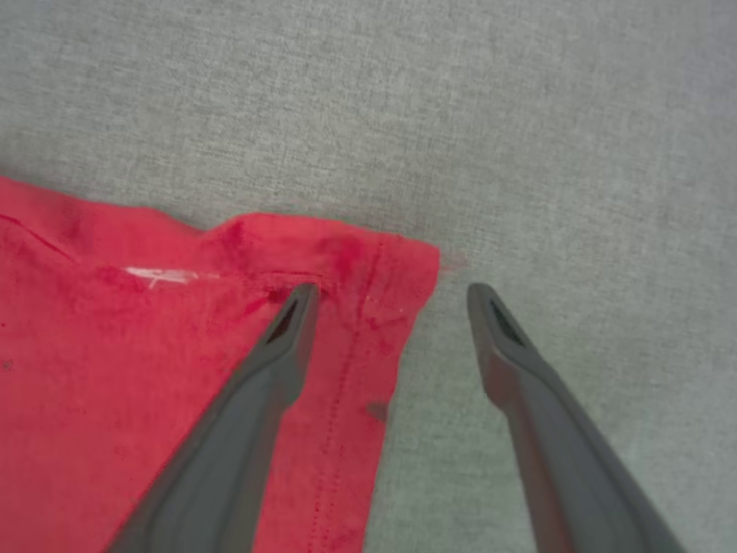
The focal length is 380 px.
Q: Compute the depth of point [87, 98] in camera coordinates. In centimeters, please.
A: around 11.4 centimeters
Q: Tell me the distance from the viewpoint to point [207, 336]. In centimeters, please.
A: around 11.7 centimeters
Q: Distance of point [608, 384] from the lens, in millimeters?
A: around 134 millimeters
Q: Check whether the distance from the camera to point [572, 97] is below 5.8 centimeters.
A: no
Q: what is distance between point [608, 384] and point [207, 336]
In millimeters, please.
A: around 141 millimeters
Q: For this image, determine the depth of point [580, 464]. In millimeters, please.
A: around 59 millimeters
